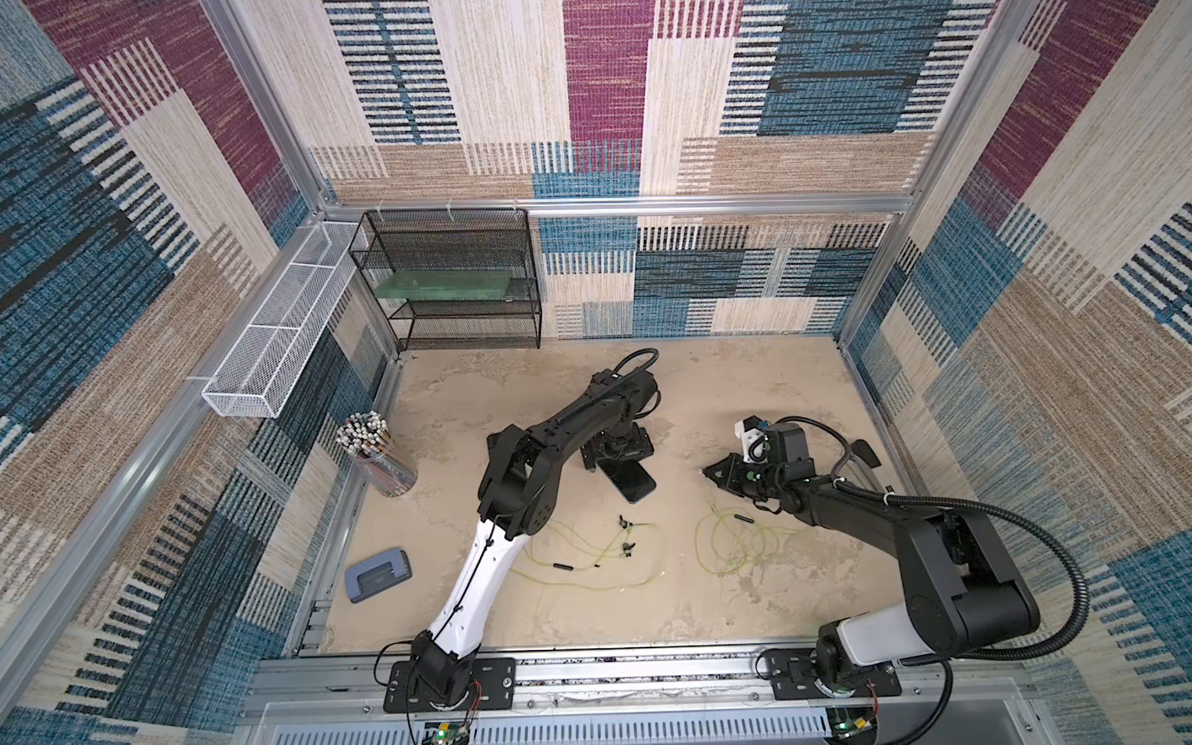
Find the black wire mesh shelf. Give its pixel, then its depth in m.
(456, 277), 1.102 m
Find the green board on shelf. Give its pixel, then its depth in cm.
(410, 284), 99.6 cm
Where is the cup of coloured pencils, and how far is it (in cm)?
(391, 471), 91.2 cm
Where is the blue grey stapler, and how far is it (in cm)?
(388, 567), 84.8 cm
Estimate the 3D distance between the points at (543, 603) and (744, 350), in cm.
77.3
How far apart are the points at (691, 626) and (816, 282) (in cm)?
83.5
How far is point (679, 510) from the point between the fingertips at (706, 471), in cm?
9.2
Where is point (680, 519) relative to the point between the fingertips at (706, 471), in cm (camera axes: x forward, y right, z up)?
-0.7, -5.3, -9.3
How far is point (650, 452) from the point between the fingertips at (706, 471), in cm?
11.5
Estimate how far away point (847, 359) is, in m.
1.253
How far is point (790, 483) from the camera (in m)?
0.713
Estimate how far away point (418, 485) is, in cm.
97.8
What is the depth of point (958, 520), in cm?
49.9
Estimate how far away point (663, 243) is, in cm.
106.3
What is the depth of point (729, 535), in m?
0.907
